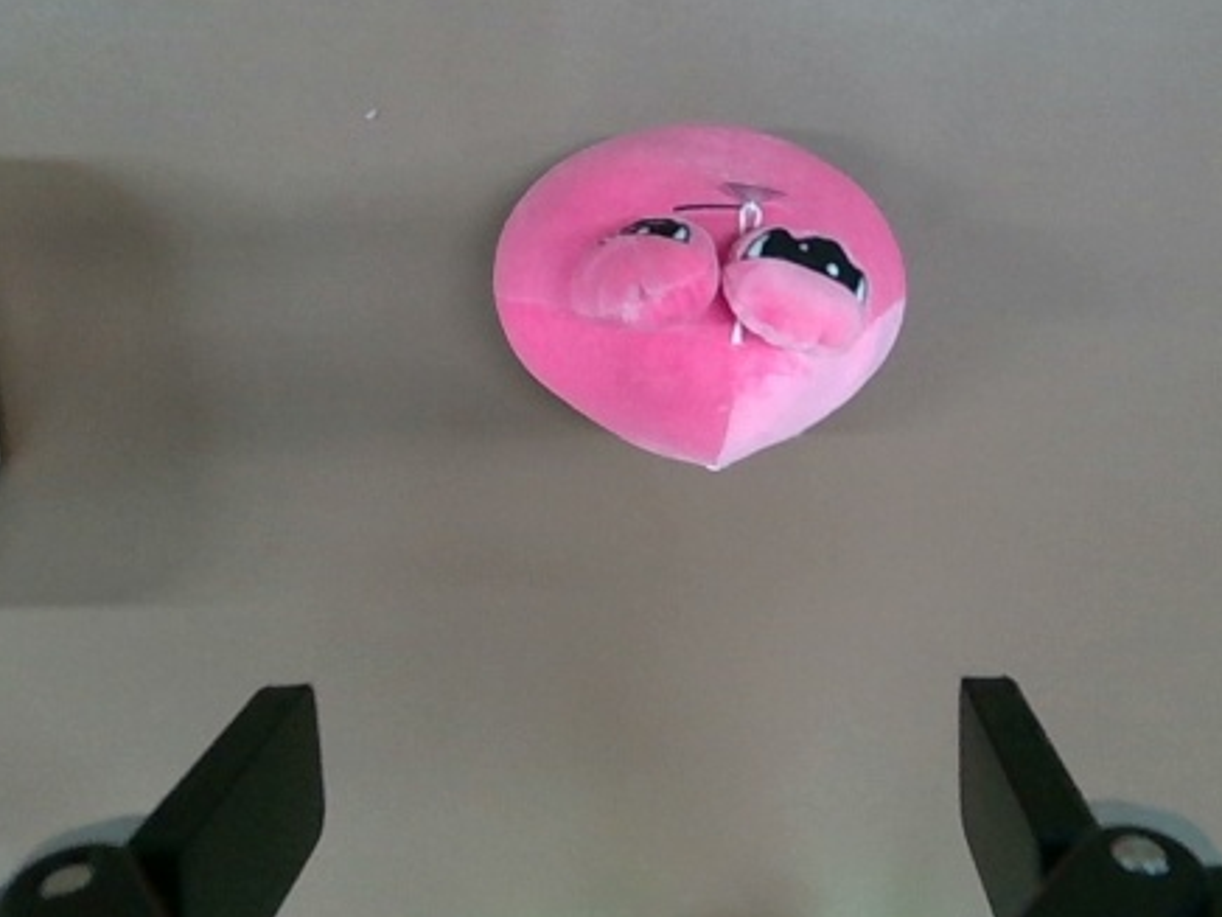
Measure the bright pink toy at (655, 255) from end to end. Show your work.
True size ≈ 16.8 cm
Edges: (541, 179), (856, 389)
Apparent size = √((856 − 541)² + (389 − 179)²) = 379 px
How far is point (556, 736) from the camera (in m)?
0.64
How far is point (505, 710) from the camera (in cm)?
64.1
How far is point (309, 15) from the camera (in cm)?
55.2
